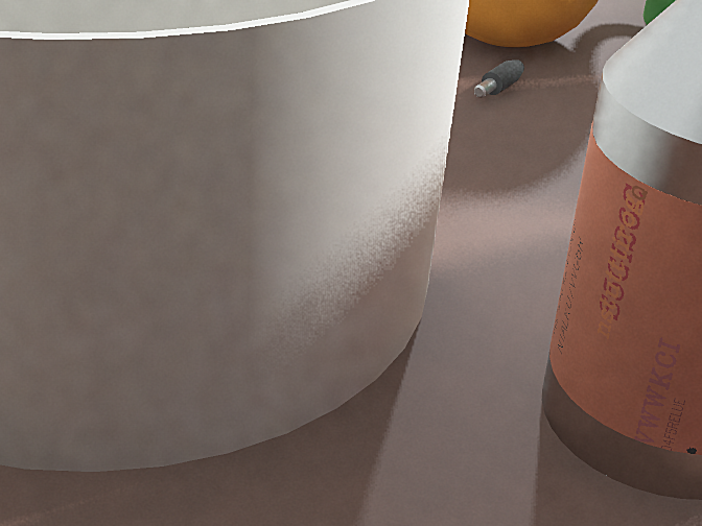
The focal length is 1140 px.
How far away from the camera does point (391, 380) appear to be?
318mm

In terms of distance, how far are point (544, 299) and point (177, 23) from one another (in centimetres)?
17.1

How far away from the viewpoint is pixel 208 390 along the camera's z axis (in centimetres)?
27.6

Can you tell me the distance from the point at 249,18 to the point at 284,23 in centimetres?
18.7

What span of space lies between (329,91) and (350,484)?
0.099m

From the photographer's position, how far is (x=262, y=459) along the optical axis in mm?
289

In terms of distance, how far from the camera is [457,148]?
0.437 metres

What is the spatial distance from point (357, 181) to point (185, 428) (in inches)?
2.93

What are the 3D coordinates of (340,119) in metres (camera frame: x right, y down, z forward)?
(-0.002, -0.032, 0.253)

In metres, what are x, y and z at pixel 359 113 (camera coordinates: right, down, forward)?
(0.002, -0.034, 0.256)

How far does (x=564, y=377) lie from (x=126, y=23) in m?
0.219

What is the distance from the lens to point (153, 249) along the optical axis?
24.7 cm

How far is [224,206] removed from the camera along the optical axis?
24.7 cm

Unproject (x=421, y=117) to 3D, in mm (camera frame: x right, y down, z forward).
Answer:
(17, -36, 281)

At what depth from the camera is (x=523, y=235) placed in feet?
1.269

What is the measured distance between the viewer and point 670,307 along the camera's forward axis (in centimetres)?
25.8

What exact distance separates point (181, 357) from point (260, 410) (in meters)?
0.031

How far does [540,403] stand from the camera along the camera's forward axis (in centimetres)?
31.3
